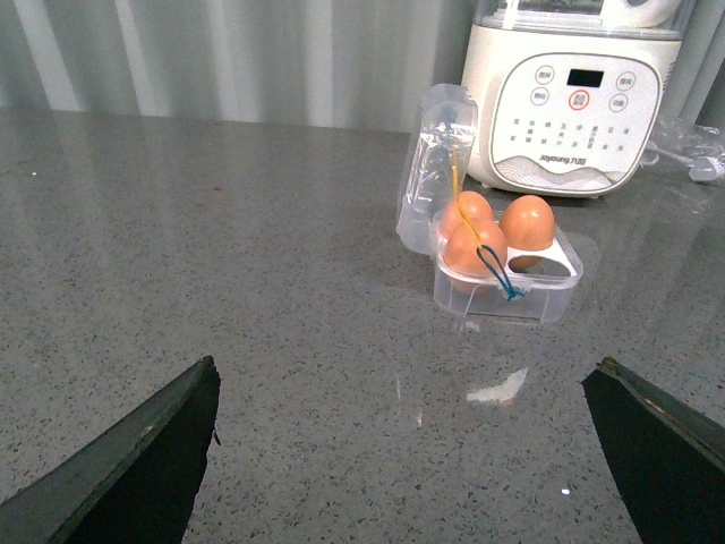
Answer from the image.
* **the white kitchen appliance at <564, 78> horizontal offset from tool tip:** 188 mm right
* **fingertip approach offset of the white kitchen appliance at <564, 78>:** 395 mm
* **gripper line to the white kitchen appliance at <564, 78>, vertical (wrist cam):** 20 mm up
